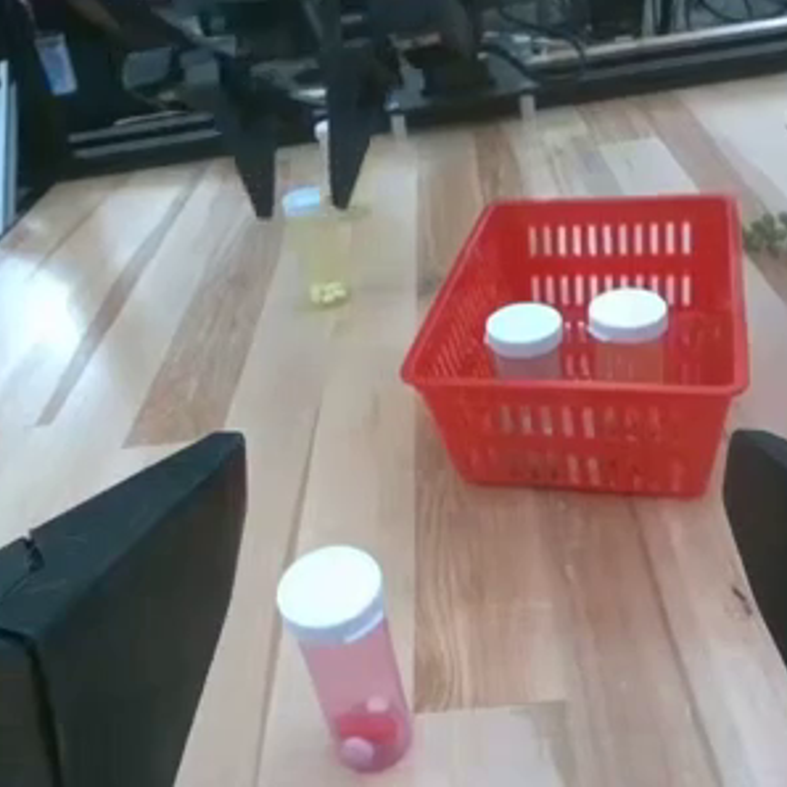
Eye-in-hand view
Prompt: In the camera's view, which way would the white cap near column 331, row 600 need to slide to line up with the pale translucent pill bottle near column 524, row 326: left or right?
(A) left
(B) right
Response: B

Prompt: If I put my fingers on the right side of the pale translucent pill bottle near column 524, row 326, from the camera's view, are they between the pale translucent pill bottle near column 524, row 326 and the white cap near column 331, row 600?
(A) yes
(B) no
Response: B

